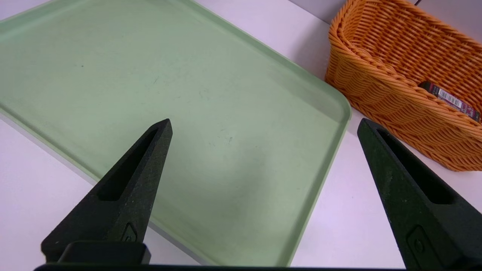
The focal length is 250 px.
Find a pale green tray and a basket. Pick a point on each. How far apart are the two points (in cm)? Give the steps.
Pale green tray: at (116, 65), depth ≈ 28.0 cm
Basket: at (397, 49), depth ≈ 38.7 cm
Offset across the image ≈ 39.7 cm
Depth offset = 38.7 − 28.0 = 10.7 cm
Total distance = √(offset across the image² + depth offset²) = √(39.7² + 10.7²) = 41.1 cm
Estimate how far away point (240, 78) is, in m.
0.316
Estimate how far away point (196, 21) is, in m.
0.350
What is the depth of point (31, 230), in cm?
18.7
